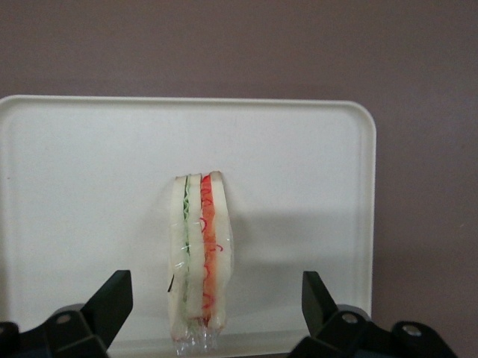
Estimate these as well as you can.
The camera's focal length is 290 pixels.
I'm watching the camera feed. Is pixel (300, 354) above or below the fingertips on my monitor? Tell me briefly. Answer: In the picture, pixel (300, 354) is below the fingertips.
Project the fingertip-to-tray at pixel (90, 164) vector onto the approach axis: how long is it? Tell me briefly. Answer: Close to 12.8 centimeters.
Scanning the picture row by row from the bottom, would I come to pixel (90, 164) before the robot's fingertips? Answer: No.
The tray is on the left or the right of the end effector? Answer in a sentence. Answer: The answer is left.
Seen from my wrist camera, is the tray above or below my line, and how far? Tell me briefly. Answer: 5.0 centimeters up in the wrist view.
